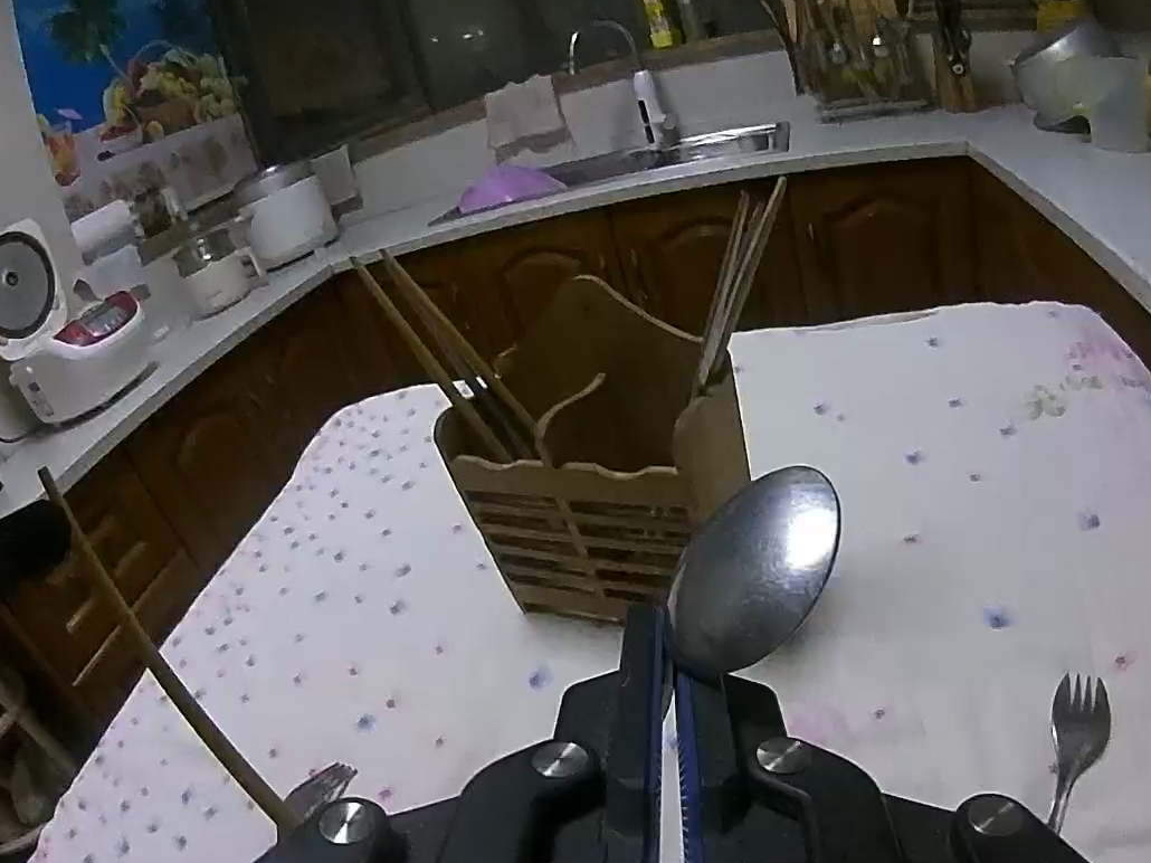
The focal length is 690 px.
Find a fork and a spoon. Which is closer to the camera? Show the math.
Fork: pixel (1081, 702), depth ≈ 26.0 cm
Spoon: pixel (752, 571), depth ≈ 10.3 cm
Depths: 10.3 < 26.0
Closer to the camera: spoon
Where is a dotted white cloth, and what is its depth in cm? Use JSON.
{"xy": [1037, 521], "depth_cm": 36.6}
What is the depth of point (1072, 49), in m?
0.928
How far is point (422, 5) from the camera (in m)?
1.741
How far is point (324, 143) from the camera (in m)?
2.000
